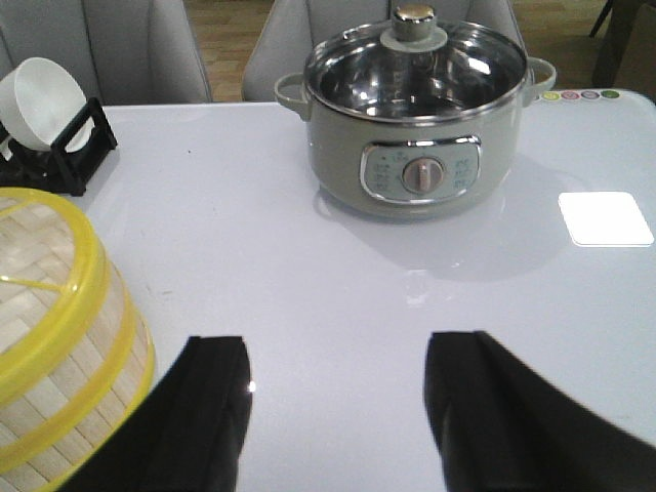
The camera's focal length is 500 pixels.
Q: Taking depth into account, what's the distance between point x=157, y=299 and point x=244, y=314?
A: 96 mm
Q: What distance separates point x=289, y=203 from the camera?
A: 619 mm
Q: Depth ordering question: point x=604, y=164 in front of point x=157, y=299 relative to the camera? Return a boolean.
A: false
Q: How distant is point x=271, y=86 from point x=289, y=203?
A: 309 mm
